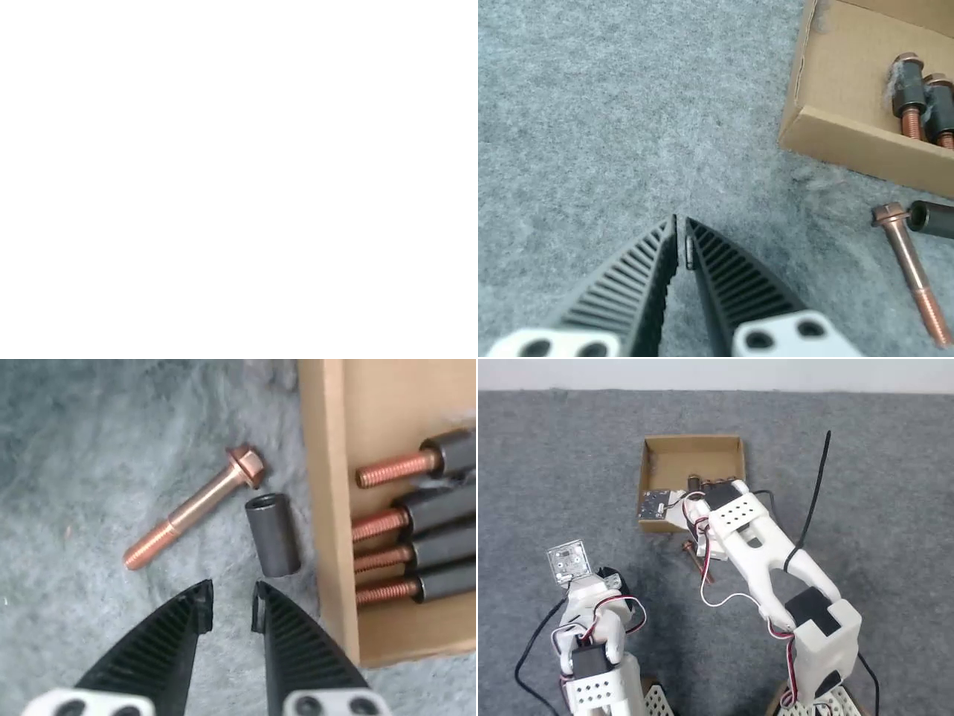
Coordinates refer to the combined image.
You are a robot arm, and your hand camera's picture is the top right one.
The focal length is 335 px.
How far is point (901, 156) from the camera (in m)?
0.176
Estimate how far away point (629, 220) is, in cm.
17.6
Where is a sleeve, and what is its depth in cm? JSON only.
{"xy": [933, 219], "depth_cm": 18.1}
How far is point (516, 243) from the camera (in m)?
0.164
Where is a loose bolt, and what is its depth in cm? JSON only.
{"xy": [913, 276], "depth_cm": 17.4}
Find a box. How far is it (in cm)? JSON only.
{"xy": [865, 149], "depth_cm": 17.9}
